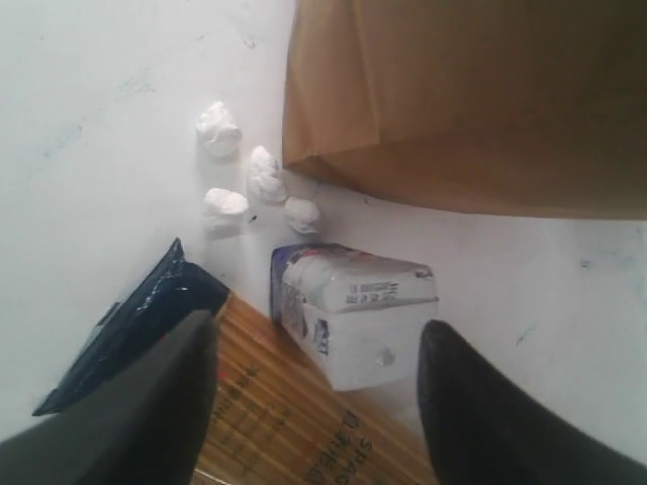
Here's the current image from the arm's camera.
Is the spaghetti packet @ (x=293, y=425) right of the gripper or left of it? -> left
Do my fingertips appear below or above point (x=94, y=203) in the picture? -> below
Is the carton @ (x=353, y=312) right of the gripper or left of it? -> right
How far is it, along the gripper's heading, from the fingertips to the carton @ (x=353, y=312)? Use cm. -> 4.4 cm
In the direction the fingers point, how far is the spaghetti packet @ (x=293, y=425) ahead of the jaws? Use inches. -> 3.8 in
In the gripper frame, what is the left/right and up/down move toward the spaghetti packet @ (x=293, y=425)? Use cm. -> 1.3 cm to the left and 11.2 cm down
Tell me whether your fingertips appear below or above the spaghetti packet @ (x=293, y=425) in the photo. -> above
